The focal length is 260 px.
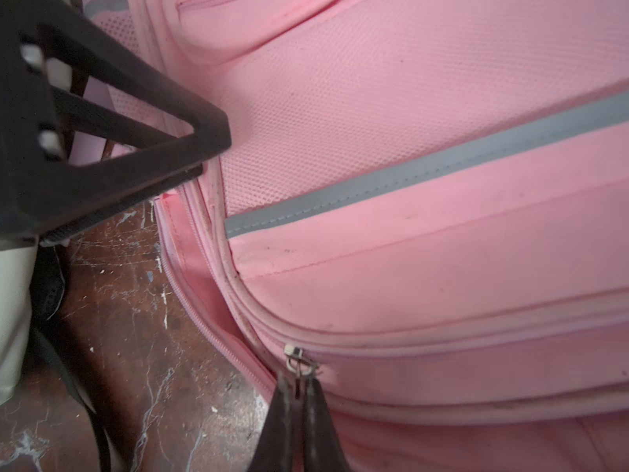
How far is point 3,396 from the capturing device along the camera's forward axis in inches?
6.99

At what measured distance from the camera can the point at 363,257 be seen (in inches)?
4.05

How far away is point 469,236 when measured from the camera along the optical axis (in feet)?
0.308

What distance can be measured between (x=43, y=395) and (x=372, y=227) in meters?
0.304

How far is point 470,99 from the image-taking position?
0.098 meters

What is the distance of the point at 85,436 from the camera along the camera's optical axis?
0.640ft

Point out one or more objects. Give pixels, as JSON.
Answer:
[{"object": "zip track", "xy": [199, 322]}]

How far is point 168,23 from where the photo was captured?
128 millimetres

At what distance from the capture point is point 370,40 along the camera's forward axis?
11.2 centimetres

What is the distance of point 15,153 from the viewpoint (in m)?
0.059

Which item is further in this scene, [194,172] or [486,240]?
[194,172]

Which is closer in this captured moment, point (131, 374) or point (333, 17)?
point (333, 17)

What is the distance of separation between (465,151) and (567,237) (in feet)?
0.127

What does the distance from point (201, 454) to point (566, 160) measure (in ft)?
0.780

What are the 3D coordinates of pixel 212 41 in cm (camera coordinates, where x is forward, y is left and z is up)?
(12.2, 4.9, 8.6)

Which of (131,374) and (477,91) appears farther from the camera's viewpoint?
(131,374)

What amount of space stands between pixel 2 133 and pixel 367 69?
4.60 inches

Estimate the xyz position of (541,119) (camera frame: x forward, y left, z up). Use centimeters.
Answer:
(8.9, -7.1, 3.4)
